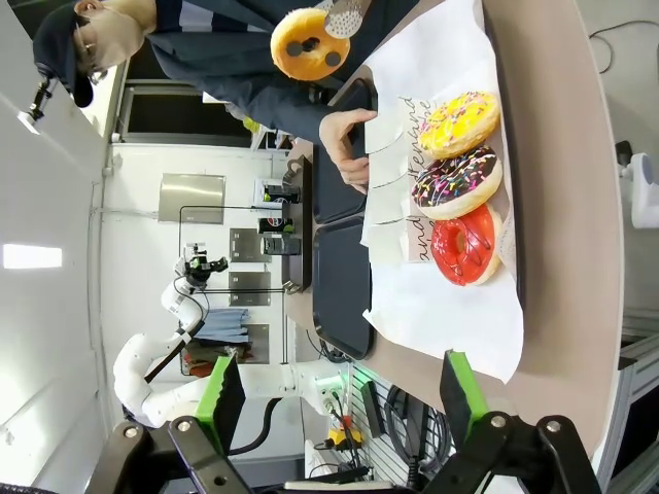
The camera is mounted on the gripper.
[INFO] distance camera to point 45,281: 2.48m
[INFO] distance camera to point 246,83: 0.73m
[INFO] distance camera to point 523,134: 0.31m
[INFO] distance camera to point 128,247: 3.81m
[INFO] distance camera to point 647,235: 0.87m
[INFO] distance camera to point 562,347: 0.27m
